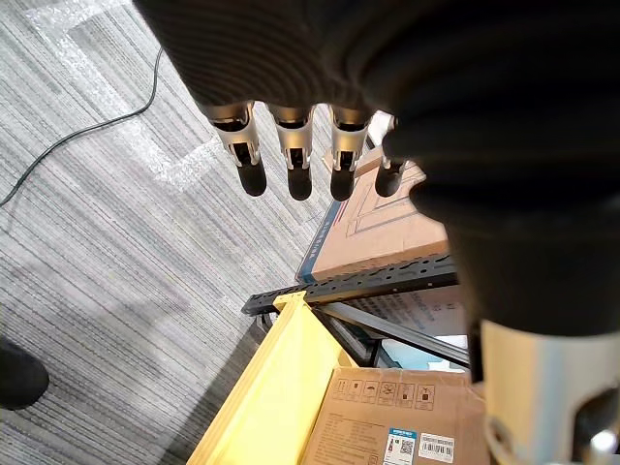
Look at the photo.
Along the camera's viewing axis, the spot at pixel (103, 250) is 21.0 inches out.
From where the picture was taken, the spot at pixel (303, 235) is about 36.3 inches away.
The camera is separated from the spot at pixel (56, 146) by 20.7 inches.
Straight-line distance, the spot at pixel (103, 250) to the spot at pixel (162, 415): 12.5 inches.
